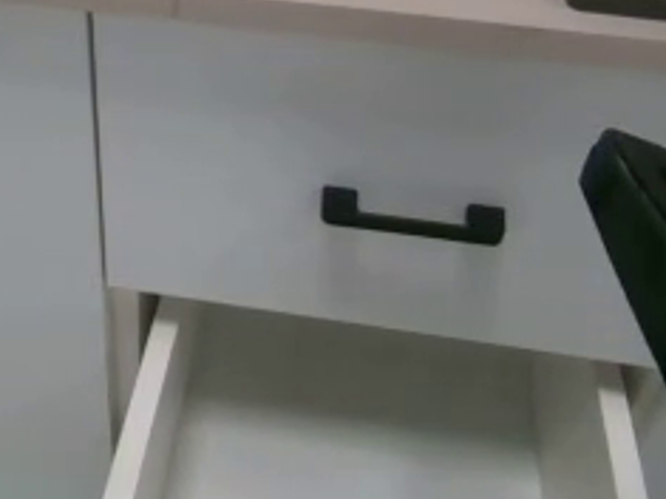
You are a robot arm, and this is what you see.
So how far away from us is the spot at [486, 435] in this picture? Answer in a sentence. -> Measured from the camera, the spot at [486, 435] is 793 millimetres away.
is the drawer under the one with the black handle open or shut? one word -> open
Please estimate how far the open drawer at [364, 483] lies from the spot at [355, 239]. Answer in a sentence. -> The open drawer at [364, 483] and the spot at [355, 239] sit about 256 millimetres from each other.
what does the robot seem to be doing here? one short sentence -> it seems to be opening or closing a drawer in a cabinet.
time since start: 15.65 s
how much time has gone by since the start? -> 15.65 s
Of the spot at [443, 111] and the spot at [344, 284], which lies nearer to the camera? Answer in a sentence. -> Between the spot at [443, 111] and the spot at [344, 284], the one closer to the camera is the spot at [443, 111].
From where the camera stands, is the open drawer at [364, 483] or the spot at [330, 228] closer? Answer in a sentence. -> Out of the open drawer at [364, 483] and the spot at [330, 228], closest to the camera is the spot at [330, 228].
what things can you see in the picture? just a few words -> cabinet drawers, black handle, countertop, black gripper part
